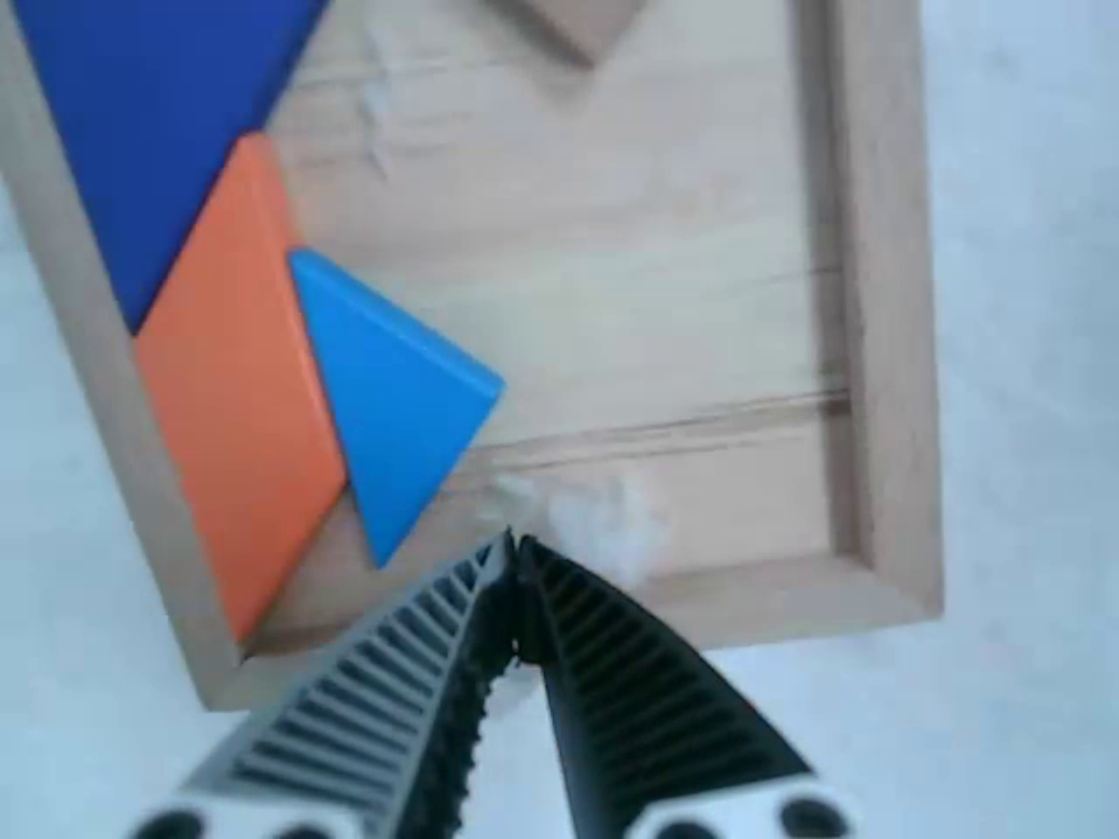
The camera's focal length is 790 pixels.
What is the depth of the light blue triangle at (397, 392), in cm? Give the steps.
Actual size ≈ 2.2 cm
Opposite edges: (331, 410), (486, 368)
Size in pixels = √((486 − 331)² + (410 − 368)²) = 161 px
Distance = focal length × actual size / size in pixels = 790 × 2.2 / 161 = 10.8 cm
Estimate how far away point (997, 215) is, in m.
0.108
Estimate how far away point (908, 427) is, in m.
0.112
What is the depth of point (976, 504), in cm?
12.2
